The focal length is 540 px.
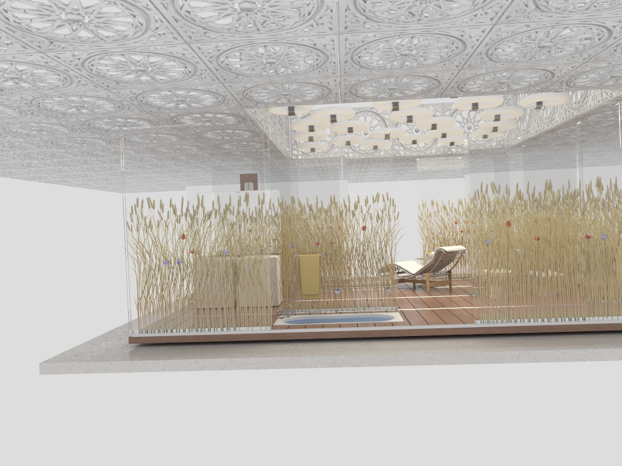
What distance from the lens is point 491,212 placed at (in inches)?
256

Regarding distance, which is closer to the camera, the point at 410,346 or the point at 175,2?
the point at 175,2

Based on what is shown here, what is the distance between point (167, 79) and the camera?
5.37 m

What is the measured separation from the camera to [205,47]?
4.42 meters

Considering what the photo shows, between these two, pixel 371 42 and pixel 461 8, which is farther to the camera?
pixel 371 42

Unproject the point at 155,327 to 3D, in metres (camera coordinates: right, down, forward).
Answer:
(-1.96, 1.19, 6.77)

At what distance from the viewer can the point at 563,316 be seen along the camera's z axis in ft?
21.2

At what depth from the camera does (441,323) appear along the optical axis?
263 inches

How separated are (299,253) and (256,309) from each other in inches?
57.5

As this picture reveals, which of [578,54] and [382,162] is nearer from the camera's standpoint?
[578,54]

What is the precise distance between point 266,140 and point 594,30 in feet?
19.2

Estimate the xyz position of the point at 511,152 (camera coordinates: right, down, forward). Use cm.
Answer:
(241, -97, 647)

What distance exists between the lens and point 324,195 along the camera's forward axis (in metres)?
7.86

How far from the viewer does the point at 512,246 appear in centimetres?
649

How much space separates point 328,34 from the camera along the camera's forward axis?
4.24 meters

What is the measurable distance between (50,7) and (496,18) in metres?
3.15

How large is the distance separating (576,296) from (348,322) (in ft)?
9.12

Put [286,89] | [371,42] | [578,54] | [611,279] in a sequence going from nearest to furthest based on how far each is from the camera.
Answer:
[371,42] → [578,54] → [286,89] → [611,279]

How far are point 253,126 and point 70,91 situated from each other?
6.81ft

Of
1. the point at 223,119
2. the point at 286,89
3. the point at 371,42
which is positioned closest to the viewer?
the point at 371,42

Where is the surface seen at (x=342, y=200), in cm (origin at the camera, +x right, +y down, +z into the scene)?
(46, -47, 785)

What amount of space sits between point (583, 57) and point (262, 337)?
4653 mm

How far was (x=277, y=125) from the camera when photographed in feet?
34.6
